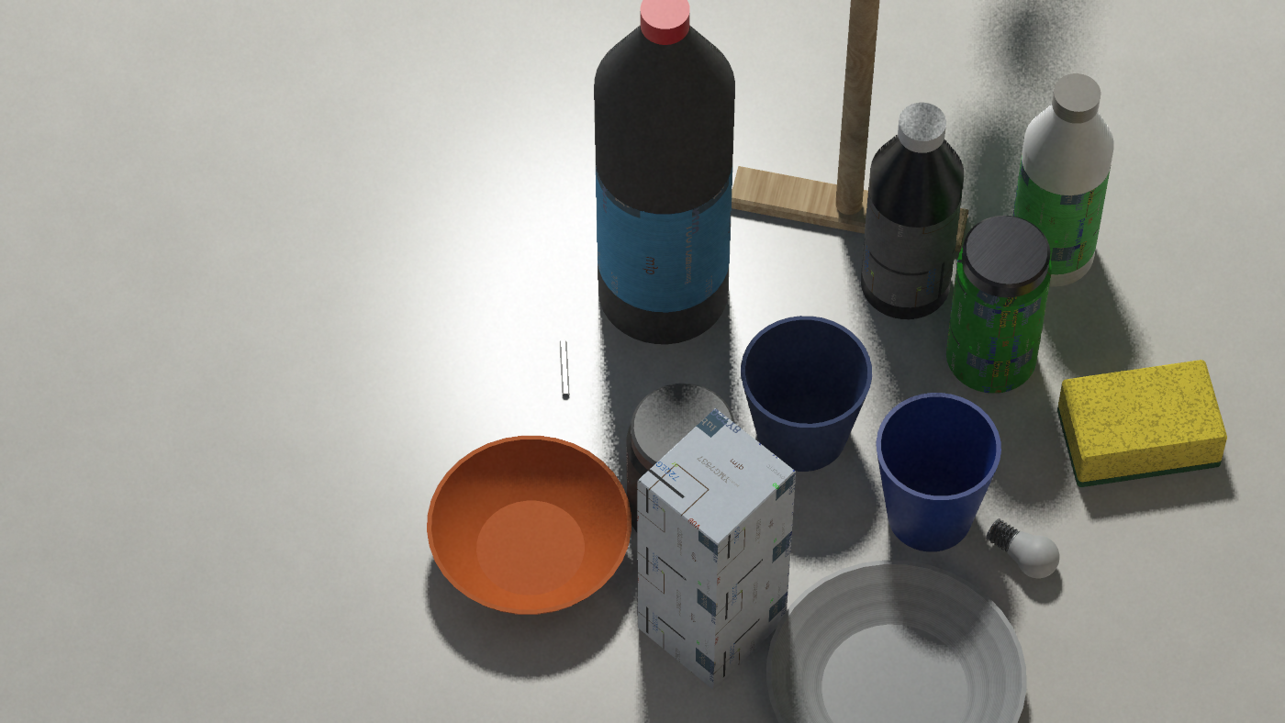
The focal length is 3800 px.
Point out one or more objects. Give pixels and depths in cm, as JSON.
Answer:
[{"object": "bulb", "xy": [1025, 549], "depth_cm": 242.4}, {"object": "bowl", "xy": [529, 524], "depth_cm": 245.7}]

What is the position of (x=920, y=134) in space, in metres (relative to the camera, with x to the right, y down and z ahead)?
(0.175, -0.143, 2.397)

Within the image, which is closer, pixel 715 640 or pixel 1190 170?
pixel 715 640

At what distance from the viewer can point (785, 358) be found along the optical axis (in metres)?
2.477

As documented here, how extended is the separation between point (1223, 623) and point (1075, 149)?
31.7 centimetres

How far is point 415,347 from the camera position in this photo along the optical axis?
99.71 inches

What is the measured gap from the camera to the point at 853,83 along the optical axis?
2.448 meters

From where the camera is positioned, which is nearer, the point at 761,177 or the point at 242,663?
the point at 242,663

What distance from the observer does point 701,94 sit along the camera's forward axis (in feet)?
7.638

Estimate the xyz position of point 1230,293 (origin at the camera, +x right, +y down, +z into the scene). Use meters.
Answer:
(0.395, -0.046, 2.555)

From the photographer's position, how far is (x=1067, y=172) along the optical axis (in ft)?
8.027

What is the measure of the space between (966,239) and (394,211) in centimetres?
41.3

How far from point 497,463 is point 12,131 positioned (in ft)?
1.449

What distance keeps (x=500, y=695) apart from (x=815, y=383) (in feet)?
0.983

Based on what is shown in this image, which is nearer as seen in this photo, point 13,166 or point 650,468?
point 650,468

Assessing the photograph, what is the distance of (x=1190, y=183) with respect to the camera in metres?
2.602

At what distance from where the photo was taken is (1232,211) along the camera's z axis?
258.9 centimetres

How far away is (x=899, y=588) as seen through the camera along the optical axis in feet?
7.935
